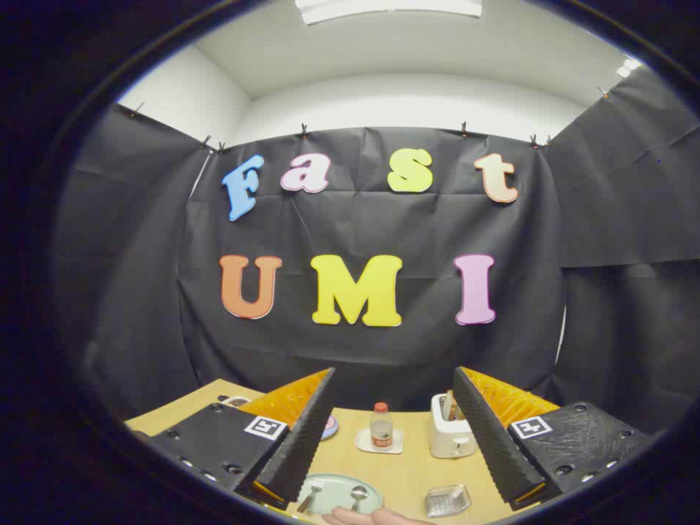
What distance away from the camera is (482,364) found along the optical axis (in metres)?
0.720

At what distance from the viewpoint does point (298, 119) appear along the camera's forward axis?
1.140 m

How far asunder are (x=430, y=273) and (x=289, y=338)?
63.0 centimetres

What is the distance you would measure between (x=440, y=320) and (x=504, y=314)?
0.838ft

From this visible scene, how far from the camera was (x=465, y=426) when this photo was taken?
36.0cm

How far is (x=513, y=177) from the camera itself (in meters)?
0.787

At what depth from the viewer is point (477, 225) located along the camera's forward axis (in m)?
0.808

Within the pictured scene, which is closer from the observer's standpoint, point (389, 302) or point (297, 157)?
point (389, 302)

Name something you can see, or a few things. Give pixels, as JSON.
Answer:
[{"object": "wire cutlery holder", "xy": [448, 500]}, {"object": "plate", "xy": [339, 495]}, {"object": "table", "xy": [406, 475]}]

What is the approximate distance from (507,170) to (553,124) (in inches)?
27.96

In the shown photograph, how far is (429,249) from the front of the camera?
842 mm

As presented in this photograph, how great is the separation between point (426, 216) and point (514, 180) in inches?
18.37

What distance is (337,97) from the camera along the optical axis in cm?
112.7

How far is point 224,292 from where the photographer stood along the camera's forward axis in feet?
3.199

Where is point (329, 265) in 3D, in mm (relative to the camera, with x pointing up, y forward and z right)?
(-14, 905, -81)

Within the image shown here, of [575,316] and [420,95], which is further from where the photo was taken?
[420,95]

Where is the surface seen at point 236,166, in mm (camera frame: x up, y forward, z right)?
(614, 1122, -682)

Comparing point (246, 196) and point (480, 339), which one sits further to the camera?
point (246, 196)
